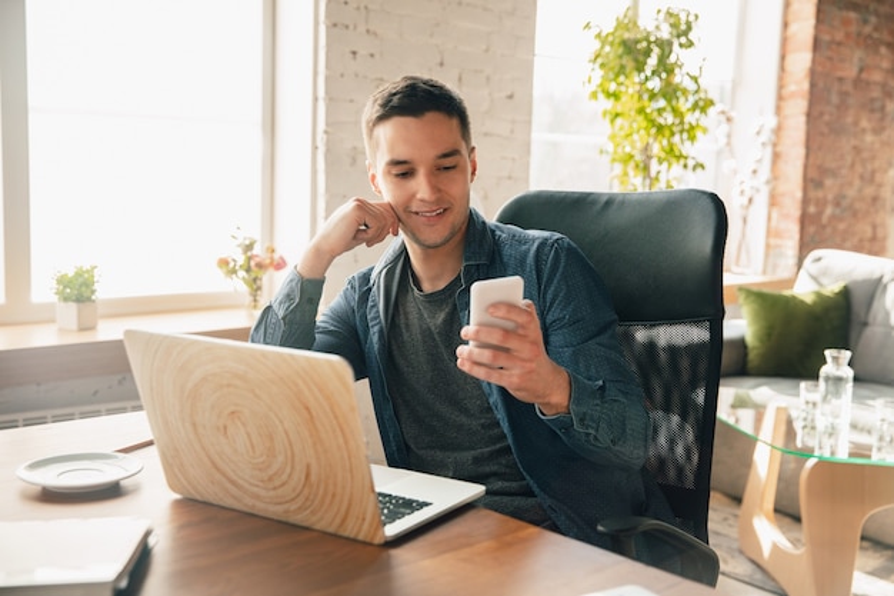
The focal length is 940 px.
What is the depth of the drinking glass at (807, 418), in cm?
250.6
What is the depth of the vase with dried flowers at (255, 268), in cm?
297.5
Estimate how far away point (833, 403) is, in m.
2.47
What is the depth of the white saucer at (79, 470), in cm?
125.9
